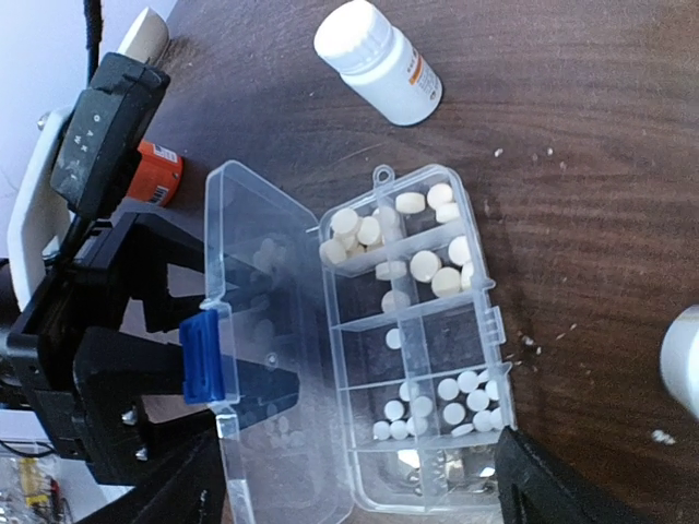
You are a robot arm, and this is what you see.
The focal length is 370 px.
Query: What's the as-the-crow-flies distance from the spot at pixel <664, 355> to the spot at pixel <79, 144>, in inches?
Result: 7.8 in.
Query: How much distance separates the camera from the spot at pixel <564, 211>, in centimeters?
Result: 12.0 cm.
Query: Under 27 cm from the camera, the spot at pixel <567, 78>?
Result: Yes.
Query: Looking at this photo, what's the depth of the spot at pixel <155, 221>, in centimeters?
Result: 16.9 cm.
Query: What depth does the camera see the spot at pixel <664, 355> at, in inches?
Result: 3.5 in.
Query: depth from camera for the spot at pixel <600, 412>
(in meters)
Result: 0.098 m.
